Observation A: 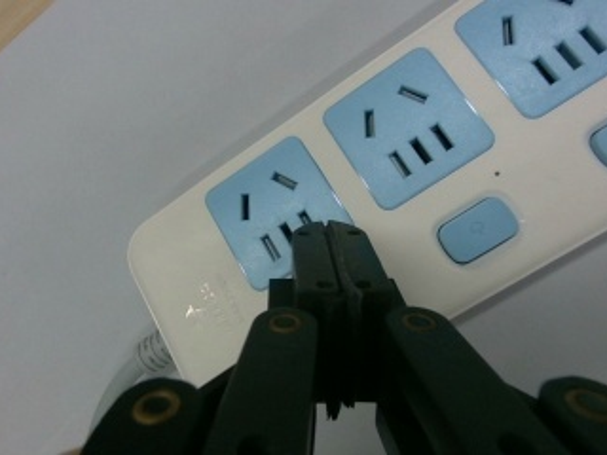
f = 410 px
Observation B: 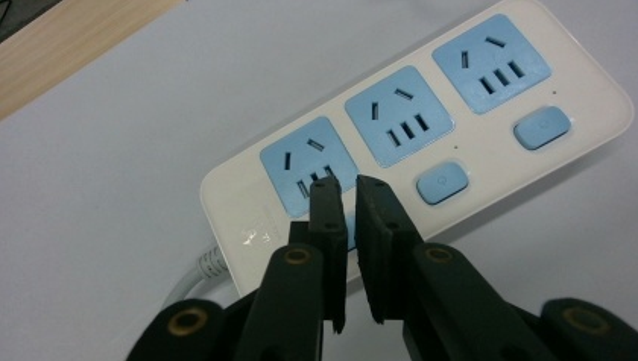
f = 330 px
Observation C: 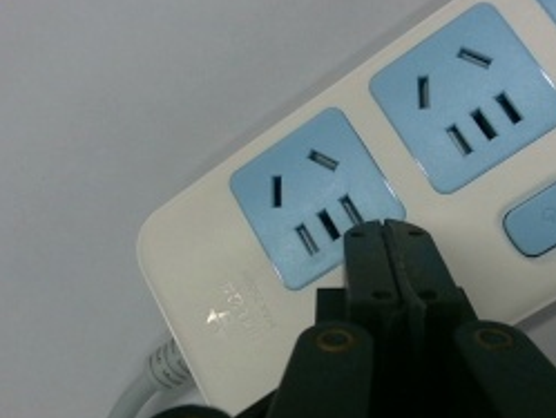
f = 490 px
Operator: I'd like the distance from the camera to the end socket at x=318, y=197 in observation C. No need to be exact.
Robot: 5 in
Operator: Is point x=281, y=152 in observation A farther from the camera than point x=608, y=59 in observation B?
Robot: no
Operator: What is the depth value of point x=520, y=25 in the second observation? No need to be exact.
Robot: 5 in
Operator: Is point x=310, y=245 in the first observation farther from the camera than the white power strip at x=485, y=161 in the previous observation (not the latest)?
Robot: no
